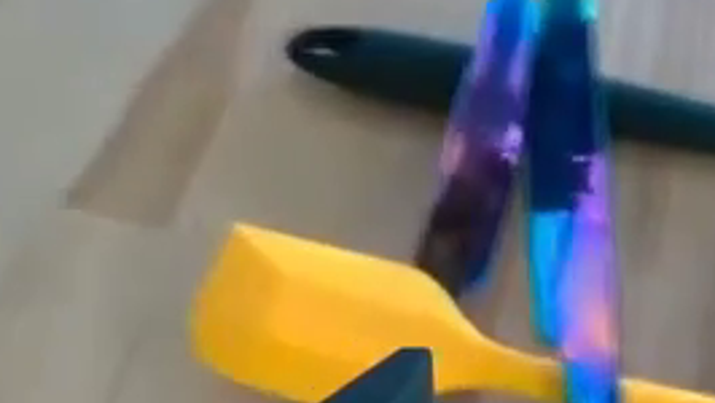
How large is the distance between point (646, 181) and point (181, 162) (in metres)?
0.134

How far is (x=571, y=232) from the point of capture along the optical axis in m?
0.210

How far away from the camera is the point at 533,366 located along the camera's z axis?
19.6 cm

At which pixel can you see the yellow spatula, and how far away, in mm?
[302, 329], 206 mm

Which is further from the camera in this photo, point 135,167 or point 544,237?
point 135,167

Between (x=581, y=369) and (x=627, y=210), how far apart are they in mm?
65

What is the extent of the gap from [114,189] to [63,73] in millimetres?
47

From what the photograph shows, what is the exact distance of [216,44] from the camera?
286mm

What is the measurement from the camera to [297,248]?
219 mm

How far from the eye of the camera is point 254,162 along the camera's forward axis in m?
0.263

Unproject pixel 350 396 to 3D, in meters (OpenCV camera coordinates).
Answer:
(0.000, 0.019, 0.088)

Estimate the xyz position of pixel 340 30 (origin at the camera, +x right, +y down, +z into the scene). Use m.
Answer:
(-0.004, -0.051, 0.268)

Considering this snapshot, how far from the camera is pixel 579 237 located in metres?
0.209

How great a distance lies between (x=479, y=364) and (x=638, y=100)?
0.098 m

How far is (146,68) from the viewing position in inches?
11.21

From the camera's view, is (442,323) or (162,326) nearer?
(442,323)

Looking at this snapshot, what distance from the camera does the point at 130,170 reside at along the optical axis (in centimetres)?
26.6
